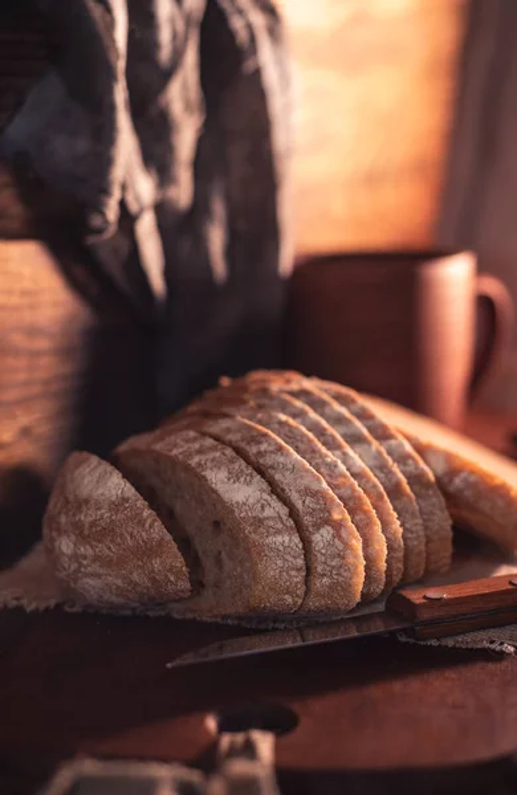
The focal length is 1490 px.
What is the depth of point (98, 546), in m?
0.712
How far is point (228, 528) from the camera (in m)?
0.702
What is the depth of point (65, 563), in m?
0.719
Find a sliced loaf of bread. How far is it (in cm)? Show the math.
Location: (337, 451)
Edges: (233, 382), (401, 541)
Apparent size = √((401 − 233)² + (541 − 382)²) = 231 px
Real size ≈ 11.5 cm
Distance = focal length × real size / apparent size = 1490 × 11.5 / 231 = 74.2 cm
